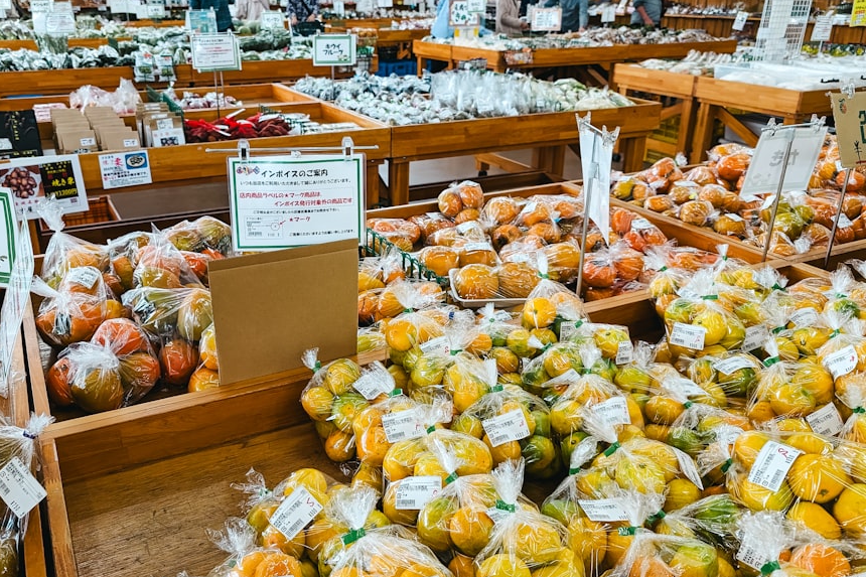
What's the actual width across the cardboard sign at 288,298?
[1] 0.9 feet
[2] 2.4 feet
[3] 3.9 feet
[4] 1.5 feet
[1]
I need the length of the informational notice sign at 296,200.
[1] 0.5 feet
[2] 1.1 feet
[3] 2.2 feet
[2]
